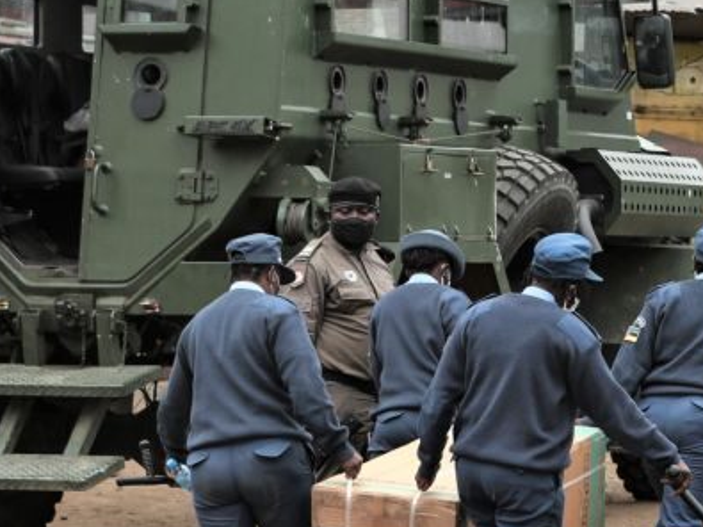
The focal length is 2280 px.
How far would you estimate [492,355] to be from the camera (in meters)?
7.59

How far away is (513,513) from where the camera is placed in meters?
7.54

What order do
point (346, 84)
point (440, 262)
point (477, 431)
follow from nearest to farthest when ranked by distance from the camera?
point (477, 431)
point (440, 262)
point (346, 84)

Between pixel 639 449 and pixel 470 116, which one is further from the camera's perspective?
pixel 470 116

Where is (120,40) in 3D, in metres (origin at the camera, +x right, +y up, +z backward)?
(-1.07, 1.03, -10.68)

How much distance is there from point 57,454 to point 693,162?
5194 mm

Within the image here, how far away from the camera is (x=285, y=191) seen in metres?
10.5

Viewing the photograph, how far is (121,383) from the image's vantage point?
1011 centimetres

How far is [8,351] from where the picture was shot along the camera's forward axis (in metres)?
10.9

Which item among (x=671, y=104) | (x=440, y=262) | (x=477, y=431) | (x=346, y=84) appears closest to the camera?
(x=477, y=431)

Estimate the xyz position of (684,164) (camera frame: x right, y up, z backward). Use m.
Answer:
(2.04, 0.61, -13.93)

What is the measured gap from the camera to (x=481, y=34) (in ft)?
39.5

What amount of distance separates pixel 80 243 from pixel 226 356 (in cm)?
323

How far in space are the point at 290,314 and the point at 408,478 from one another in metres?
0.68

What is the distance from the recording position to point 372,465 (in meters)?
7.85

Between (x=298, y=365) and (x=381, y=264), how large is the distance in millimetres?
2282

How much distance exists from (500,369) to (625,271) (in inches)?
248

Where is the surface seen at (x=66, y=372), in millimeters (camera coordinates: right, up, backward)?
(-1266, -488, -10341)

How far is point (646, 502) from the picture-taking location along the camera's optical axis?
13.8 metres

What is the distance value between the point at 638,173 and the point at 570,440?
573cm

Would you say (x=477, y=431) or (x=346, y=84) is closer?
(x=477, y=431)

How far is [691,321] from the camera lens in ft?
28.6

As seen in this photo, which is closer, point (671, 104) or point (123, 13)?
point (123, 13)
